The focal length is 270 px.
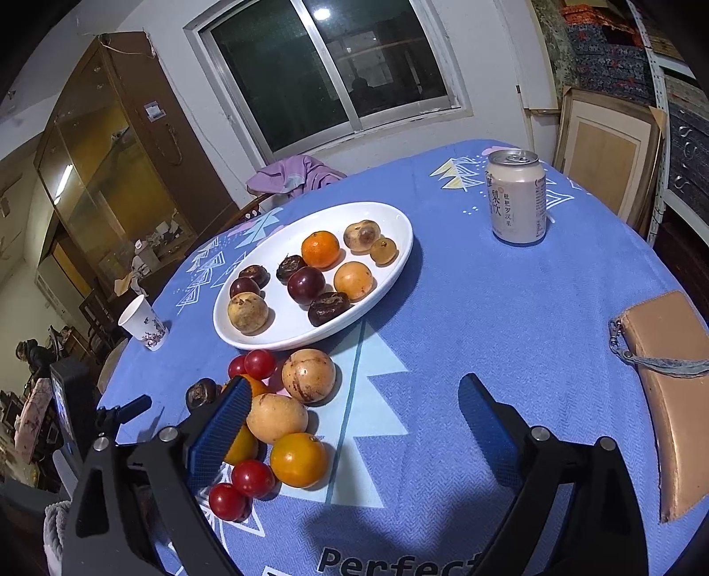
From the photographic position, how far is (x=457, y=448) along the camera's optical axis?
14.4 cm

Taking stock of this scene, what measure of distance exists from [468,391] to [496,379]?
0.278 feet

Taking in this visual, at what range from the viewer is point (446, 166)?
17.29 inches

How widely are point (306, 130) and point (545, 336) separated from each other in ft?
5.03

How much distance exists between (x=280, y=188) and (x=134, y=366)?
0.95 meters

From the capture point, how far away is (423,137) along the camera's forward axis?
113.0 cm

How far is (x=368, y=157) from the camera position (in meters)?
1.24

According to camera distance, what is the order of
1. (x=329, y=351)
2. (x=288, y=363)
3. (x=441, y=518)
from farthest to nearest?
(x=329, y=351)
(x=288, y=363)
(x=441, y=518)

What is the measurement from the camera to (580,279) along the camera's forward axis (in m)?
0.18

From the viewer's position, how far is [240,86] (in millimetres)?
1069

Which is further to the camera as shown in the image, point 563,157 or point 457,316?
point 563,157

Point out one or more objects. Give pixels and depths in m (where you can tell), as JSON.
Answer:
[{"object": "drink can", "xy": [518, 201], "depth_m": 0.212}, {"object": "tan pouch", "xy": [669, 390]}, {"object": "paper cup", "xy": [142, 323], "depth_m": 0.351}, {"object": "dark brown fruit", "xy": [201, 394], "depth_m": 0.193}, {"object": "white oval plate", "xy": [399, 270], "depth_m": 0.235}]

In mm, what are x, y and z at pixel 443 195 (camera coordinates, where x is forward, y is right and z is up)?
(374, 130, 160)

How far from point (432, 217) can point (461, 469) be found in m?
0.30

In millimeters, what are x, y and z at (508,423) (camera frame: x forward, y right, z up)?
(72, 49, -39)

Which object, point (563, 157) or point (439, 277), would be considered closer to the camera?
point (439, 277)

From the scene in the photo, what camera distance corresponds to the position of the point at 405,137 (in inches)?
45.14

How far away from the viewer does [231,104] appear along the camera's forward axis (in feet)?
3.55
